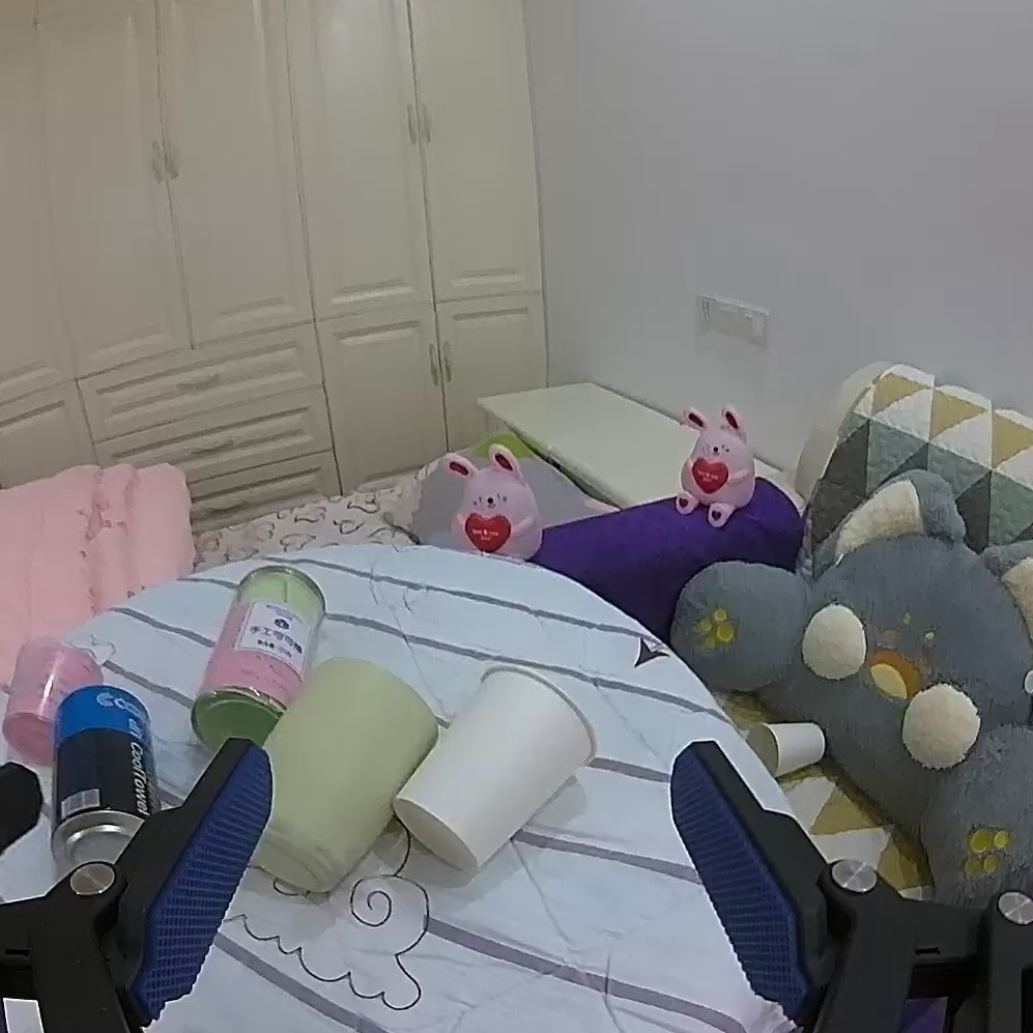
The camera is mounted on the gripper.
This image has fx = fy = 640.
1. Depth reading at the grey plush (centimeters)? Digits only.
59.4
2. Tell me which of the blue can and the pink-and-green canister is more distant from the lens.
pink-and-green canister
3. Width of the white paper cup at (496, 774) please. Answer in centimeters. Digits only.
6.0
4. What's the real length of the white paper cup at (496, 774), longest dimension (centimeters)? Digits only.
10.0
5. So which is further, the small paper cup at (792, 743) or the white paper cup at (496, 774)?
small paper cup
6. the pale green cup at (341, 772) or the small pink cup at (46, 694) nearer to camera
pale green cup
